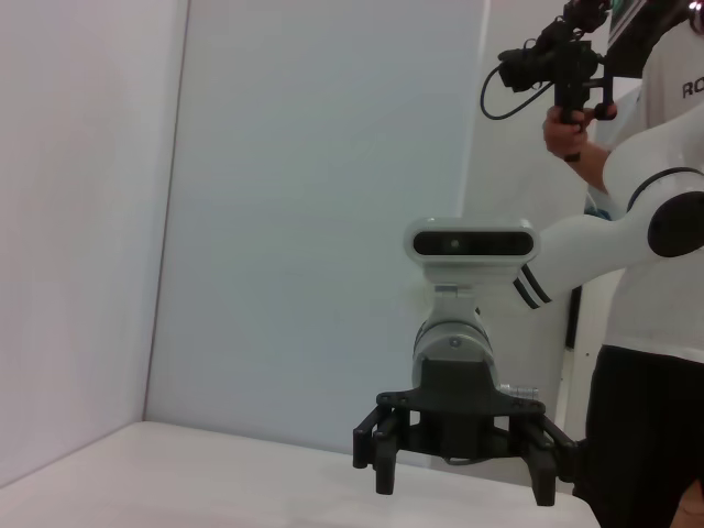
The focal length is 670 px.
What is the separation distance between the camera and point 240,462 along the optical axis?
809 mm

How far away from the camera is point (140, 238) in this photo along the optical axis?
85.2 centimetres

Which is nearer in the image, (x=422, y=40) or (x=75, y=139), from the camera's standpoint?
(x=75, y=139)

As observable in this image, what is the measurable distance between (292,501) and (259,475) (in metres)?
0.07

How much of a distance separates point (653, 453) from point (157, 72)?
0.90m

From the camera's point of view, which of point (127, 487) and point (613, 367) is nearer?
point (127, 487)

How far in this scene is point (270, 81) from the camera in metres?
0.88

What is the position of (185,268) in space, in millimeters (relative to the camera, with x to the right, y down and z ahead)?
(-217, 1, 909)

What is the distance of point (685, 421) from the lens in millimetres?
1007

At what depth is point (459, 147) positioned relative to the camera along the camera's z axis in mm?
838

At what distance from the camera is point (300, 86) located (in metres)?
0.87

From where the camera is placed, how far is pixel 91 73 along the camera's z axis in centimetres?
70.2

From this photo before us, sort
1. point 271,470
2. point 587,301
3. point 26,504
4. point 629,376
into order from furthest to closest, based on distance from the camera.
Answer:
1. point 587,301
2. point 629,376
3. point 271,470
4. point 26,504

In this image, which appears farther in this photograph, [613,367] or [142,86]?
[613,367]

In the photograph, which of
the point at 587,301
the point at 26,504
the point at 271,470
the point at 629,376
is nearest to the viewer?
the point at 26,504

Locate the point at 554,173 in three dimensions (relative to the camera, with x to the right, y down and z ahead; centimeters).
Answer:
(55.9, -25.4, 179.5)

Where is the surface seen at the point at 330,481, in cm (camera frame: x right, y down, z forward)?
(-1.7, 24.8, 78.1)

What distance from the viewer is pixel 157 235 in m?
0.90

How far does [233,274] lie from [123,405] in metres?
0.22

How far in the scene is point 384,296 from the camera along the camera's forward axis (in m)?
0.87

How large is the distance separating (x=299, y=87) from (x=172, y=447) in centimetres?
48.4

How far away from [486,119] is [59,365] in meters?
1.40

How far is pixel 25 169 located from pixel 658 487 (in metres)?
0.97
